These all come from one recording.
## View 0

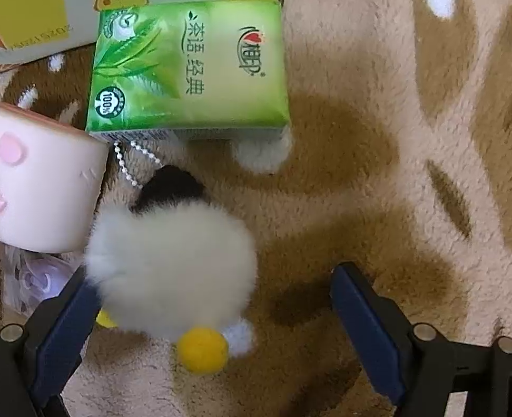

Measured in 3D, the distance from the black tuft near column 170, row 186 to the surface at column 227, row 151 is 2.8 centimeters.
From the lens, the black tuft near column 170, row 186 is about 12.5 centimeters away.
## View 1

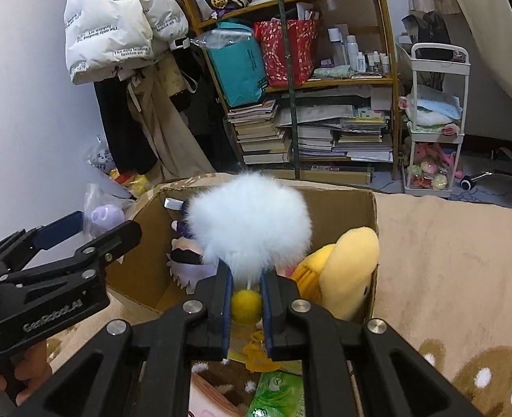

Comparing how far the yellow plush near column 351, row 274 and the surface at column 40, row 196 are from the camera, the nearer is the yellow plush near column 351, row 274.
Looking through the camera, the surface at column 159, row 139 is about 99.9 centimeters away.
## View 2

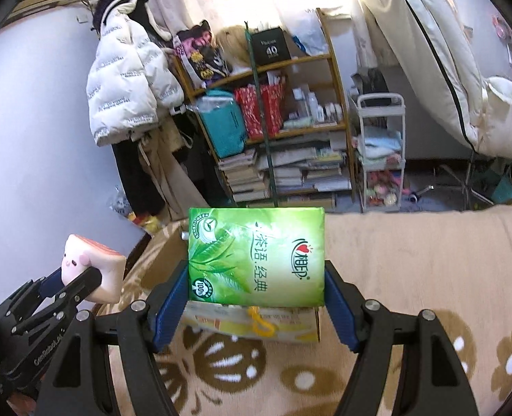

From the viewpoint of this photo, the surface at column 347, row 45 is 75.8 centimeters away.
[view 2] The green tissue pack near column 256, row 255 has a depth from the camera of 10.0 centimeters.
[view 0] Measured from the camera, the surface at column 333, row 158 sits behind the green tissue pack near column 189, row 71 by 2.4 centimeters.
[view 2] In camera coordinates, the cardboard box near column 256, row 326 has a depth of 20.6 centimeters.
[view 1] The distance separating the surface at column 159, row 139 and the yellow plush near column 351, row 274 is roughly 104.5 centimeters.
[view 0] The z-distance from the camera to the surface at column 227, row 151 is 13.5 centimeters.
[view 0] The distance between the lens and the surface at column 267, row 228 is 13.2 centimeters.
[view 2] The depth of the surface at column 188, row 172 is 113.3 centimeters.
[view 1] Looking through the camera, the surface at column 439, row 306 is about 20.0 centimeters away.
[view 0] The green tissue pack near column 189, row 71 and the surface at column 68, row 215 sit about 7.4 centimeters from each other.
